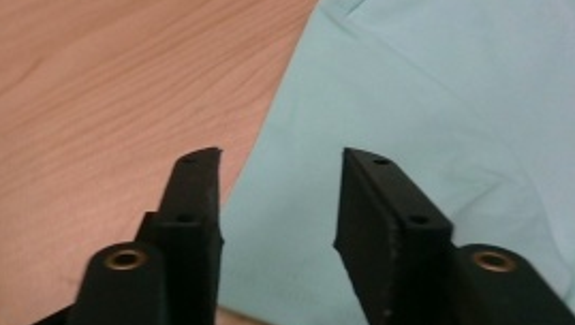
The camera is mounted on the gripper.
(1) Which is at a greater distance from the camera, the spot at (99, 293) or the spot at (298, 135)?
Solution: spot at (298, 135)
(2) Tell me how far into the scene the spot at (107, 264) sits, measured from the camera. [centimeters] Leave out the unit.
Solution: 6.8
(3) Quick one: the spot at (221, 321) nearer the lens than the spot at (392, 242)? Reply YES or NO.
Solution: NO
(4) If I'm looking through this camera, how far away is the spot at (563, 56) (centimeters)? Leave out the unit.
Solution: 20.3
